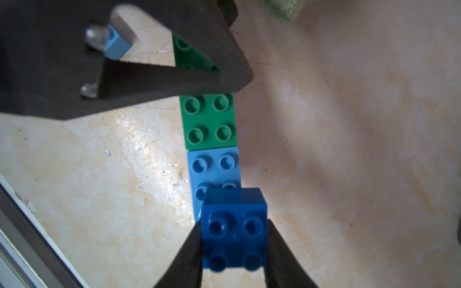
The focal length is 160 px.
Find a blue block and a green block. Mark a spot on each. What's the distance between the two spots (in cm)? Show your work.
Blue block: pixel (234, 210), depth ≈ 8.1 cm
Green block: pixel (207, 111), depth ≈ 9.9 cm
Offset across the image ≈ 5.2 cm
Depth offset = 9.9 - 8.1 = 1.8 cm
Straight-line distance = sqrt(offset across the image^2 + depth offset^2) = sqrt(5.2^2 + 1.8^2) = 5.5 cm
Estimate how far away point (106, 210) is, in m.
0.181
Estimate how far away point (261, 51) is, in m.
0.172
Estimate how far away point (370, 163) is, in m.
0.183
